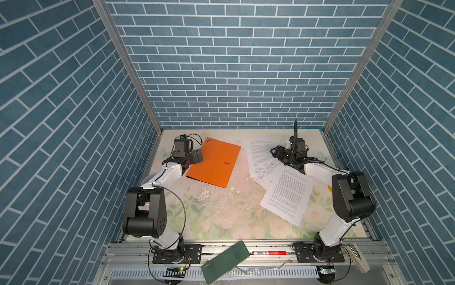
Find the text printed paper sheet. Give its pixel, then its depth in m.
(285, 196), 0.928 m
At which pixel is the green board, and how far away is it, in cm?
(239, 249), 75.0 cm
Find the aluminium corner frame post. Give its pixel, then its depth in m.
(350, 90), 1.017 m
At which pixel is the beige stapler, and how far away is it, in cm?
(356, 257), 72.6 cm
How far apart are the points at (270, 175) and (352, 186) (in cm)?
49.8
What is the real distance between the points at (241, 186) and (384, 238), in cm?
69.6
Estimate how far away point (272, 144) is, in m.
1.171
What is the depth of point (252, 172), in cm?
102.3
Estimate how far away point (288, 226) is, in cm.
83.3
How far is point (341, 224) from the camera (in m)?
0.537
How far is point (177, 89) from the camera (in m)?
1.031
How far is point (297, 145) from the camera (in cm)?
76.8
